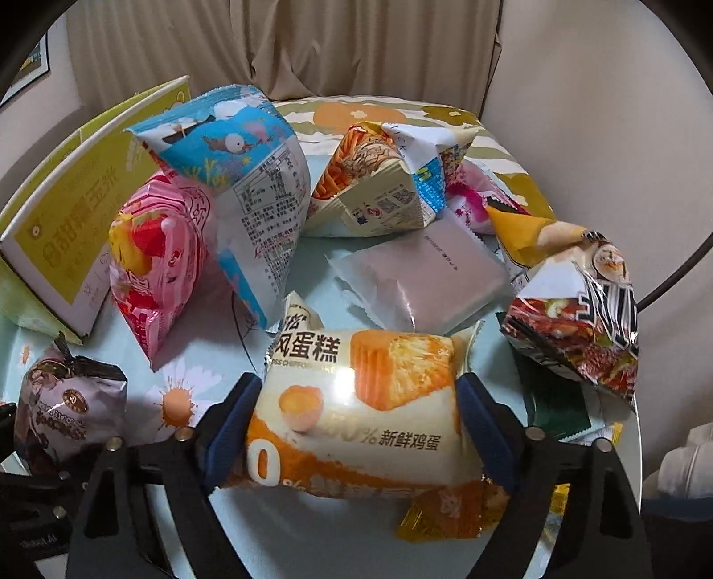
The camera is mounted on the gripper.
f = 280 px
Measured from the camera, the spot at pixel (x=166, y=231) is 9.3cm away.
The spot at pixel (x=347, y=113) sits 70.7cm from the camera.
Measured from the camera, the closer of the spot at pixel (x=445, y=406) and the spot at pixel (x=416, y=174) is the spot at pixel (x=445, y=406).
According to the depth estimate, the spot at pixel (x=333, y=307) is 16.7cm from the camera.
